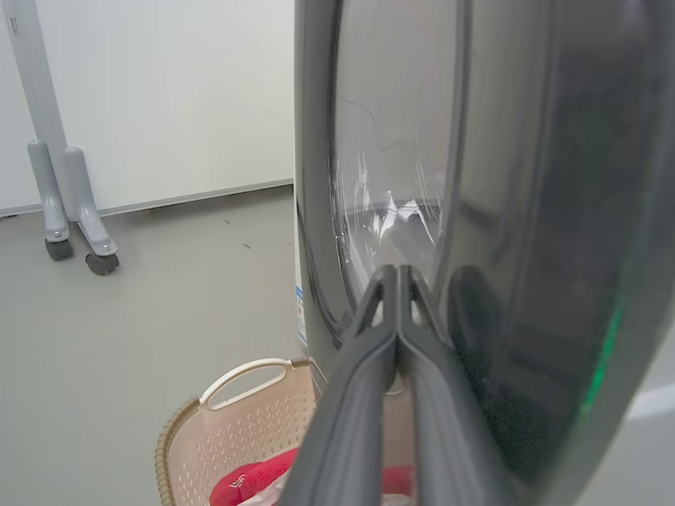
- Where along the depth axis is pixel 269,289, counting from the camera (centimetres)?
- 86.8 centimetres
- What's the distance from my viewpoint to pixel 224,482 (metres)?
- 0.364 metres
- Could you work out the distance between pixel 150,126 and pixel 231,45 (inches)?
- 11.5 inches
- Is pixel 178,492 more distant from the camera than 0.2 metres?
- Yep
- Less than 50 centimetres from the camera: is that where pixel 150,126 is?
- Nope
